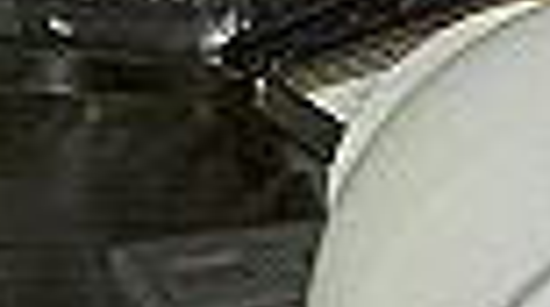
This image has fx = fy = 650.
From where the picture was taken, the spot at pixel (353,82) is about 0.84 m away.
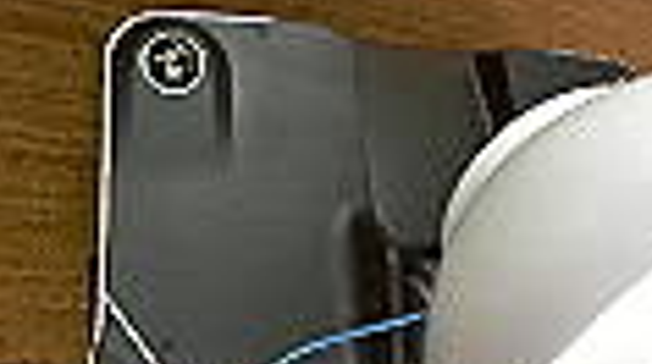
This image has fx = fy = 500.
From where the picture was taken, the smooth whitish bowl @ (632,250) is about 0.12 m away.
